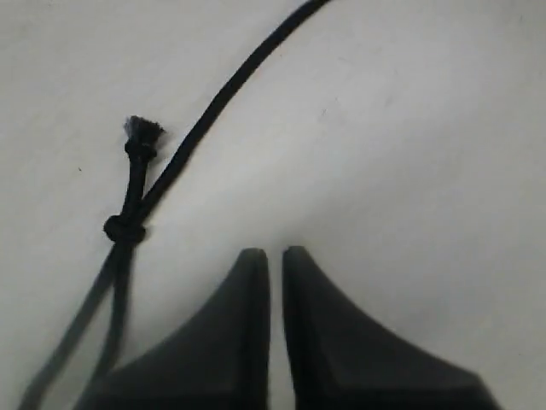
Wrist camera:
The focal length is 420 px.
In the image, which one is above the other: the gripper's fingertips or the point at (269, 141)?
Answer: The point at (269, 141)
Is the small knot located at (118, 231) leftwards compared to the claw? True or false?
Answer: True
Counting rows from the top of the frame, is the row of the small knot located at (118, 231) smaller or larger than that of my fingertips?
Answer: Smaller
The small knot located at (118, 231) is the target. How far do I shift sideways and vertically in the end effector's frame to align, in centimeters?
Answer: left: 8.2, down: 2.8
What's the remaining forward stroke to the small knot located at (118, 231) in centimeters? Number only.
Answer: 9.9
